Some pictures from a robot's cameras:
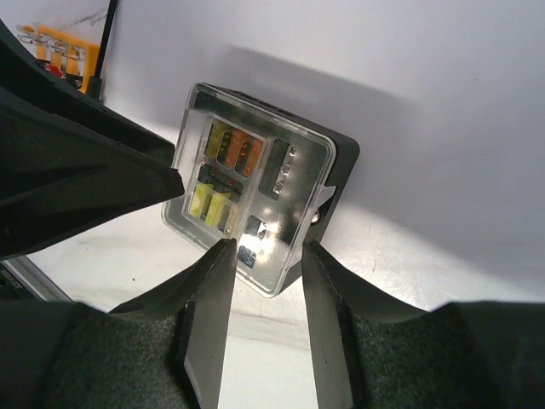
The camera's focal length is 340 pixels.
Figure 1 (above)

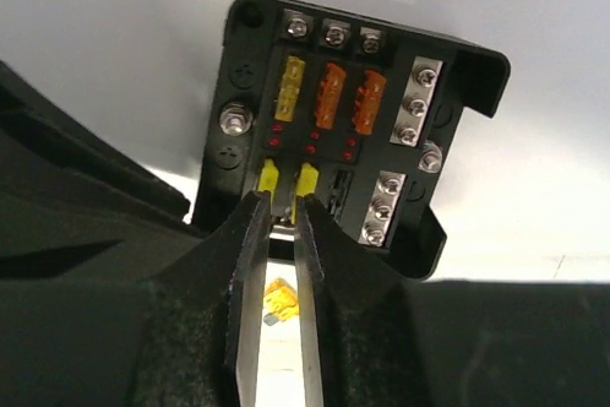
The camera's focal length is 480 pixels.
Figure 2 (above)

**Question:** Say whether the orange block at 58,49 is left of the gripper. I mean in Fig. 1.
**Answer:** yes

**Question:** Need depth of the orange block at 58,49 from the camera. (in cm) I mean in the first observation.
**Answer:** approximately 26.9 cm

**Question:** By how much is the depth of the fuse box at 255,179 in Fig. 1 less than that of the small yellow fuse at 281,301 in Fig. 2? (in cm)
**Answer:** 4.4 cm

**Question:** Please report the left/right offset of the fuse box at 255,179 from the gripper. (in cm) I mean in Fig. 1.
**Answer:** left by 0.4 cm

